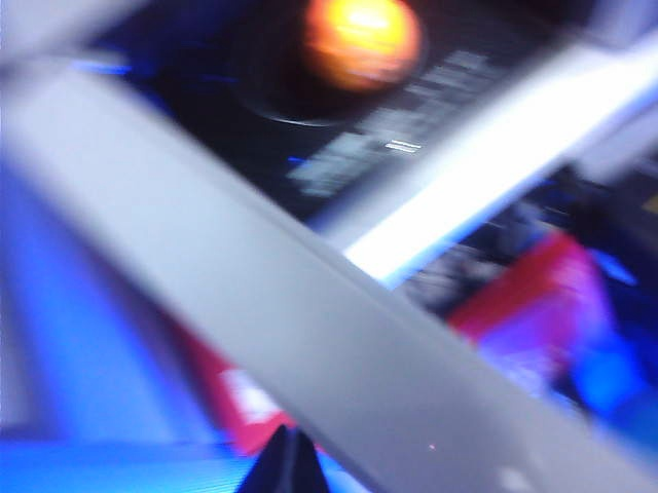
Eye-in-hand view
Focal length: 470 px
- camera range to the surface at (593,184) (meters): 0.622
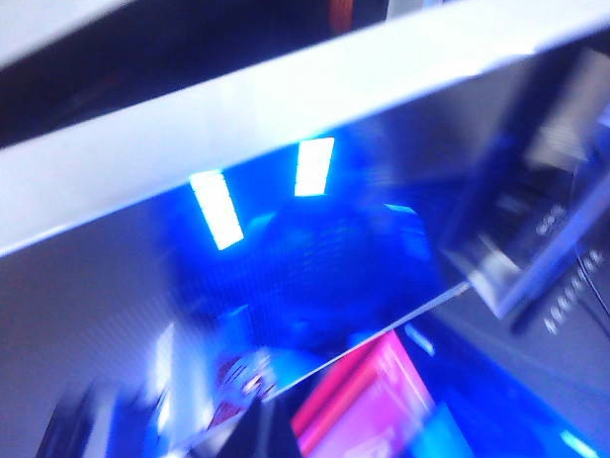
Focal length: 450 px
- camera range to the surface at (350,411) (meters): 0.555
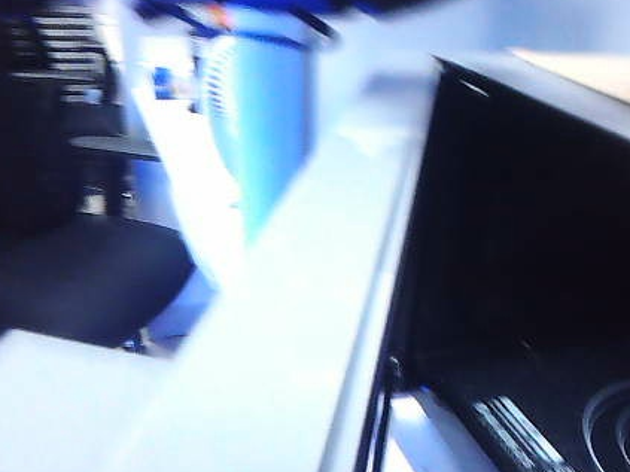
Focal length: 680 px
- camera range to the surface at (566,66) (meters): 0.405
